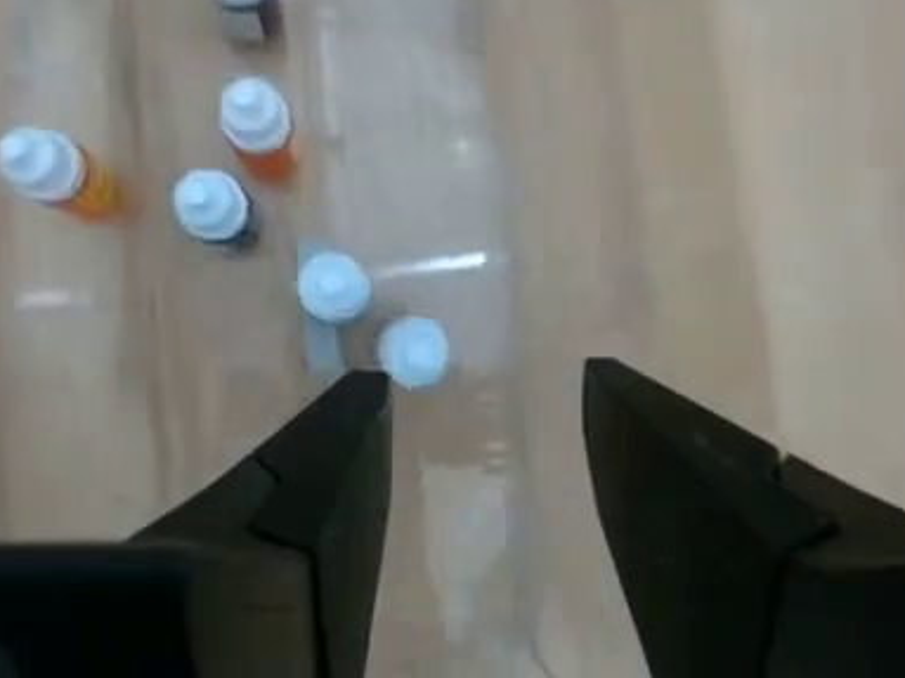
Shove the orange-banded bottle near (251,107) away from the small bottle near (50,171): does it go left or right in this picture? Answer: right
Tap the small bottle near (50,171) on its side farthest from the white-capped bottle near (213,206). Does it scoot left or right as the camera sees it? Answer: right
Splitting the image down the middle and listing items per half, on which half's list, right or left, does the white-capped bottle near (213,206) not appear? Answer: right
